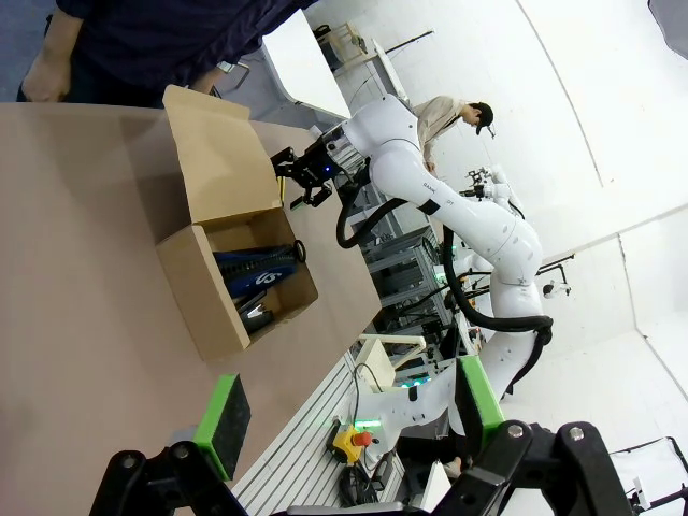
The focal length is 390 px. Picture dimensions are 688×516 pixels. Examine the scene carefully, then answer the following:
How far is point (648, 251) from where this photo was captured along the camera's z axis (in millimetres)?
3402

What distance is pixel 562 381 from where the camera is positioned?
12.025ft

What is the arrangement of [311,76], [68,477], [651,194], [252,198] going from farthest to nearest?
1. [651,194]
2. [311,76]
3. [252,198]
4. [68,477]

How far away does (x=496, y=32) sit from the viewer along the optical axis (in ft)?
11.417

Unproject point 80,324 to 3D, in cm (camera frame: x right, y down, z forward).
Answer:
(-30.5, 7.0, 37.4)

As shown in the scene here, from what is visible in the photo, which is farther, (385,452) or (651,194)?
(651,194)

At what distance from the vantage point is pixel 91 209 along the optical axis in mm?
429

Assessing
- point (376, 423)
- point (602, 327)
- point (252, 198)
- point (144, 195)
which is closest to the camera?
point (144, 195)

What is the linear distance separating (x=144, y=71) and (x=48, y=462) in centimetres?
59.9

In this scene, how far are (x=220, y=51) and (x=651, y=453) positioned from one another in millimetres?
3320

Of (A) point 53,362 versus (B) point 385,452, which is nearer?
(A) point 53,362

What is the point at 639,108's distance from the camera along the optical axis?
3049 mm

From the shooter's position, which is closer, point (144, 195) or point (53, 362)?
point (53, 362)

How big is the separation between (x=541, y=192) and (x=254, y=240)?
3875 mm

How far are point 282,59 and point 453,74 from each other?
331.9 cm

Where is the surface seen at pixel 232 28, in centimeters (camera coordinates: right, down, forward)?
(-19.0, -39.7, 55.7)

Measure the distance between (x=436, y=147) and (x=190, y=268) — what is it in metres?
4.013

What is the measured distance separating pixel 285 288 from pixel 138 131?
1.271ft

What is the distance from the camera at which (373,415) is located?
3.442 ft

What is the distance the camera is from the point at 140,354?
0.438 m

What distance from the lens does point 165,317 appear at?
0.493 meters

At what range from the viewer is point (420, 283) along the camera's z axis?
2.864m

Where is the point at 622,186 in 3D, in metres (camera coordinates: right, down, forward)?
(2.964, -0.824, 3.372)
